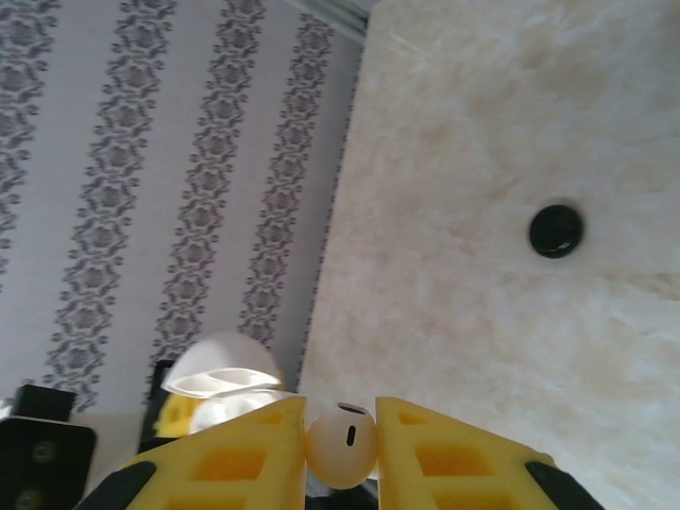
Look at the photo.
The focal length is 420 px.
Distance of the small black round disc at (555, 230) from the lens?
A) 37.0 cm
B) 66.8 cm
A
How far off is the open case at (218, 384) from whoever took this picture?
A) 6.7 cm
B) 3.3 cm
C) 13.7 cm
C
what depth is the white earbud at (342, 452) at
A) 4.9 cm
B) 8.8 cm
B
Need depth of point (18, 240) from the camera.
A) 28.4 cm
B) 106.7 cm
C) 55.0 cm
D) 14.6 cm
C
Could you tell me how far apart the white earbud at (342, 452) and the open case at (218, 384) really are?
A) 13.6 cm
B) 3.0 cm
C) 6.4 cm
C
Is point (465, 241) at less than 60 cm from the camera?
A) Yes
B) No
A
